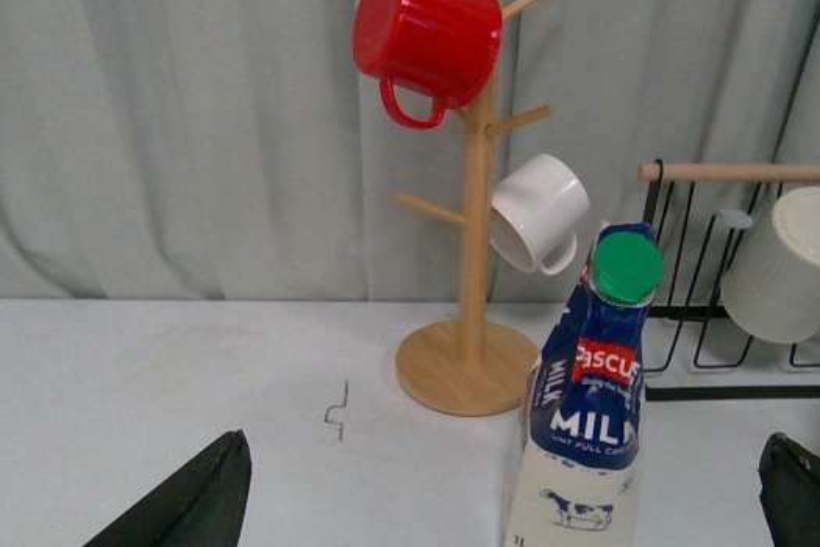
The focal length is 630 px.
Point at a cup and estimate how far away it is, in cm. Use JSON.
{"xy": [428, 32], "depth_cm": 35.2}
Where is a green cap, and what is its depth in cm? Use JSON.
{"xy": [627, 272], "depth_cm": 26.6}
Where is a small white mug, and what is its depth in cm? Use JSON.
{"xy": [806, 257], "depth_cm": 41.1}
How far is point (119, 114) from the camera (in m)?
0.496
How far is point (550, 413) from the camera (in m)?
0.308
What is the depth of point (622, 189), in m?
0.552
